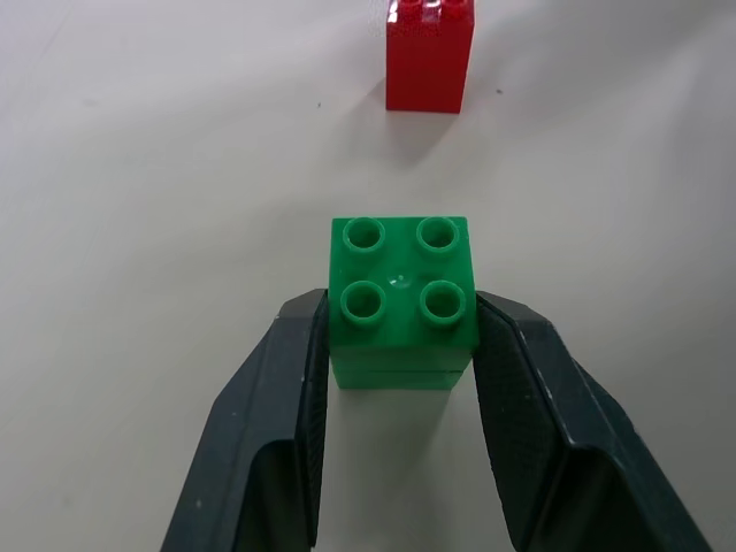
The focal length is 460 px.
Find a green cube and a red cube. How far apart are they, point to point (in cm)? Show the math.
Green cube: pixel (403, 288), depth: about 9.4 cm
Red cube: pixel (428, 31), depth: about 16.4 cm
Offset in the image plane: about 9.3 cm
Depth offset = 16.4 - 9.4 = 7.0 cm
Total distance = sqrt(offset in the image plane^2 + depth offset^2) = sqrt(9.3^2 + 7.0^2) = 11.6 cm
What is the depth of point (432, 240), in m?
0.100
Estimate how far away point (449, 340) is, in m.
0.089
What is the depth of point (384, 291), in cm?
9.4
